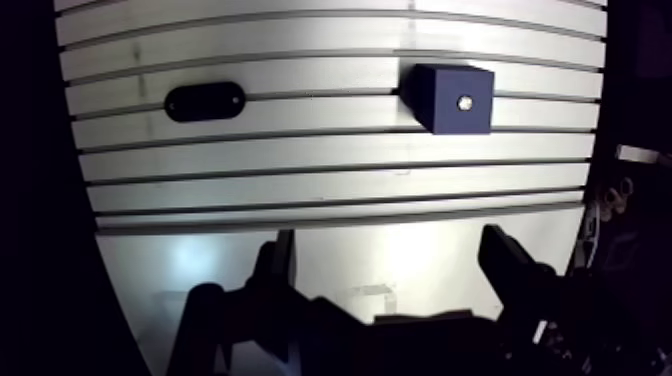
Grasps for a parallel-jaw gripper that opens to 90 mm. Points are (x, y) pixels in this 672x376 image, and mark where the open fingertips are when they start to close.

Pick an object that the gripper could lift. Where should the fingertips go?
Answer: [[210, 78], [213, 126]]

